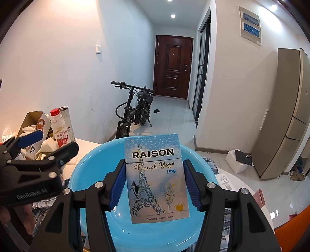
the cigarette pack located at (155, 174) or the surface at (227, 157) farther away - the surface at (227, 157)
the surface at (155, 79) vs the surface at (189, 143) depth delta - 1.9 metres
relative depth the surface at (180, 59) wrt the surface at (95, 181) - 2.9 metres
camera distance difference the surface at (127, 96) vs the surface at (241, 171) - 0.8 metres
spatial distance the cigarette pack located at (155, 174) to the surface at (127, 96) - 2.1 metres
